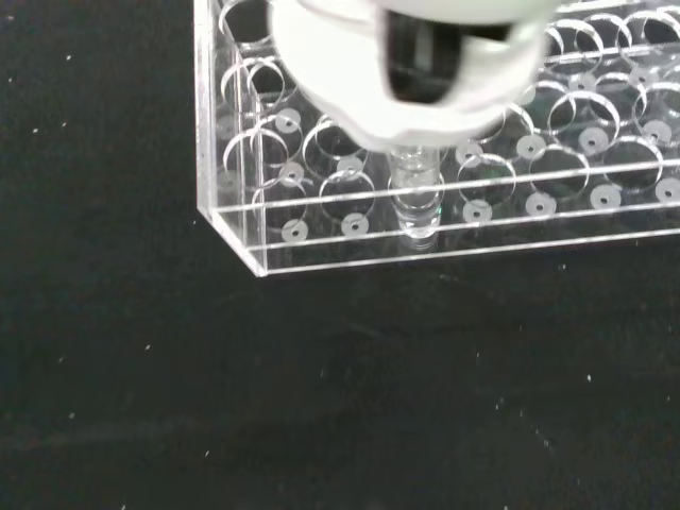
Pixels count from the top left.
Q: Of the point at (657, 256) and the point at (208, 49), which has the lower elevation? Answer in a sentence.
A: Of the point at (657, 256) and the point at (208, 49), the point at (657, 256) is lower.
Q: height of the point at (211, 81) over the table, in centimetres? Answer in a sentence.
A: Measured up from the table, the point at (211, 81) is at 7.1 centimetres.
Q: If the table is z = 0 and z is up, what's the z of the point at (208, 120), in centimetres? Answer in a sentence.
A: Relative to the table, the height of the point at (208, 120) is 7.1 centimetres.
